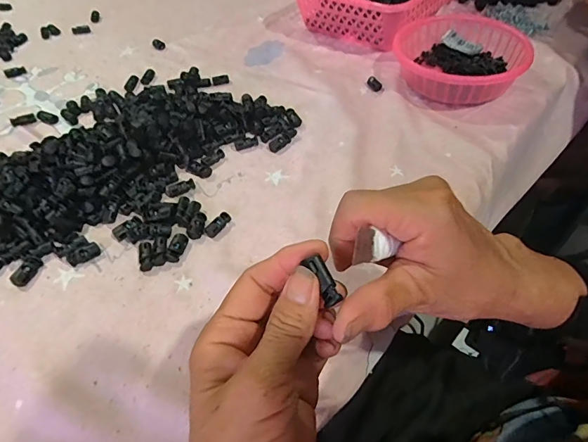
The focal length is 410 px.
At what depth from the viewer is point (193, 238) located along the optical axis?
0.40 metres

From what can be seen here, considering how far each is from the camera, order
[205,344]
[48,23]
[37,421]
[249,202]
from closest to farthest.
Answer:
1. [205,344]
2. [37,421]
3. [249,202]
4. [48,23]

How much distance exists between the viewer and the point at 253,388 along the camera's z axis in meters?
0.17

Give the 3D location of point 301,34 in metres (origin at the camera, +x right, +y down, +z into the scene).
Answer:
(0.013, -0.296, 0.650)

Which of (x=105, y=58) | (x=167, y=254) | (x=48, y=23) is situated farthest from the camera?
(x=48, y=23)

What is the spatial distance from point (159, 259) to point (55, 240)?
107mm

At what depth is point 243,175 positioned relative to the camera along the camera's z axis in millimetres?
453

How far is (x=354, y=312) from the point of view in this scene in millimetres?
190

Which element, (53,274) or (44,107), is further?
(44,107)

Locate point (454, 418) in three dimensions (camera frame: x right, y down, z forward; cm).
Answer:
(12.6, 15.4, 31.1)

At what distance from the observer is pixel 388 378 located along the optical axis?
0.34m

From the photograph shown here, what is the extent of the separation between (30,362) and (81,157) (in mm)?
208

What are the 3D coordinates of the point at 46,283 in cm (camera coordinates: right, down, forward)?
(-21.6, 5.5, 37.6)

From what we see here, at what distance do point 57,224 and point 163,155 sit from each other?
4.75 inches

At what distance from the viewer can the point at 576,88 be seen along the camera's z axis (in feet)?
1.72

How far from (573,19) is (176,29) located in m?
0.63

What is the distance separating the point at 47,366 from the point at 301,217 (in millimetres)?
238

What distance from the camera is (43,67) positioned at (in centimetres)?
63.4

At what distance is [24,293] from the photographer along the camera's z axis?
37.1 centimetres

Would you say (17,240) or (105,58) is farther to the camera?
(105,58)

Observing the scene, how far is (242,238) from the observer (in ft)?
1.29

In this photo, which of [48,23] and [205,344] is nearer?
[205,344]

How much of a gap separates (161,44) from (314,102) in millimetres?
286
